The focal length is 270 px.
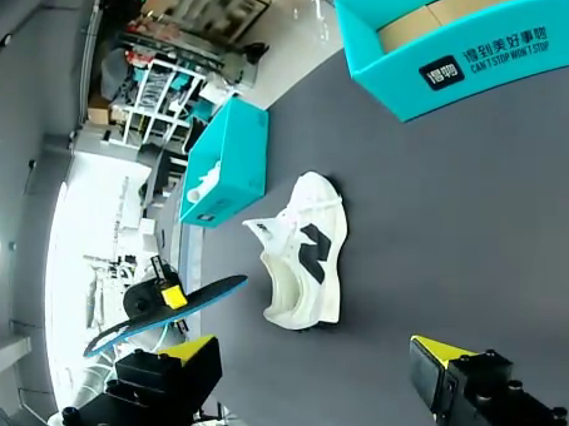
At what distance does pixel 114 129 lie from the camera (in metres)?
4.284

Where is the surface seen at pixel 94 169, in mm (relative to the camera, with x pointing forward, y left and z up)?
(3879, 3499, 899)

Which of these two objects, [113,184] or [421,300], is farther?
[113,184]

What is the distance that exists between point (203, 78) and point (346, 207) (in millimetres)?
3380

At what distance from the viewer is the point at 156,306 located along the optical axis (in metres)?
0.379

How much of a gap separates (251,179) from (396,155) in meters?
0.402

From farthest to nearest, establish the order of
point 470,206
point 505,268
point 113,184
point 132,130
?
point 132,130 → point 113,184 → point 470,206 → point 505,268

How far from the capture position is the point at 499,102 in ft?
0.860

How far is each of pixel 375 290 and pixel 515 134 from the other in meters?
0.320

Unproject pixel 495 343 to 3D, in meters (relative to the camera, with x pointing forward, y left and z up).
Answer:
(0.212, -0.254, -0.153)

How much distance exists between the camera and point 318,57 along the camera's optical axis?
2161mm

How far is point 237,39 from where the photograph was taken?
431.3cm

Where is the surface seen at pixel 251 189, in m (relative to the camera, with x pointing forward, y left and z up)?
(0.689, 0.088, 0.062)

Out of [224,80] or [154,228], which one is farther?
[224,80]

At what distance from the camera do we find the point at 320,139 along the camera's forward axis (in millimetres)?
572

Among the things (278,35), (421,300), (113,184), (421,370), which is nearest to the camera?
(421,370)

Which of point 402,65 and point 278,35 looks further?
point 278,35

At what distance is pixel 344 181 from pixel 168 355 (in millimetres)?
450

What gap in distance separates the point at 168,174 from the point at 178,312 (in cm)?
358.4

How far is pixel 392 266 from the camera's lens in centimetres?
36.6

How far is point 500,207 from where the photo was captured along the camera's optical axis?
0.819 feet

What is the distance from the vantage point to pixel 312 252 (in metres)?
0.428

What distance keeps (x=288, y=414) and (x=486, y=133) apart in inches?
26.15
